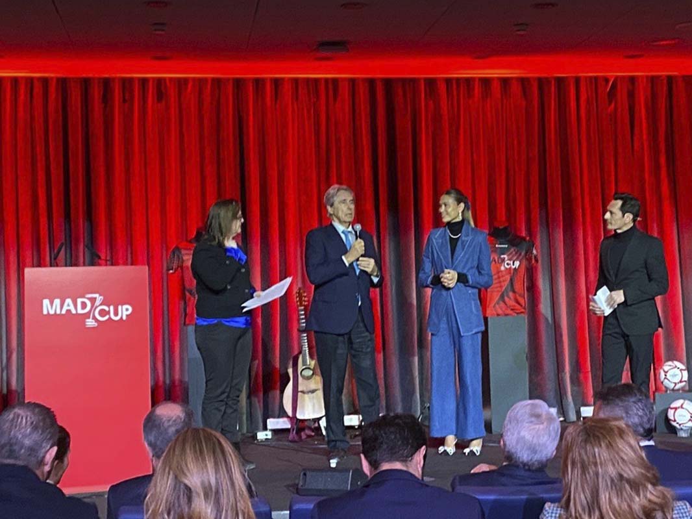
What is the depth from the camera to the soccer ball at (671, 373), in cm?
750.0
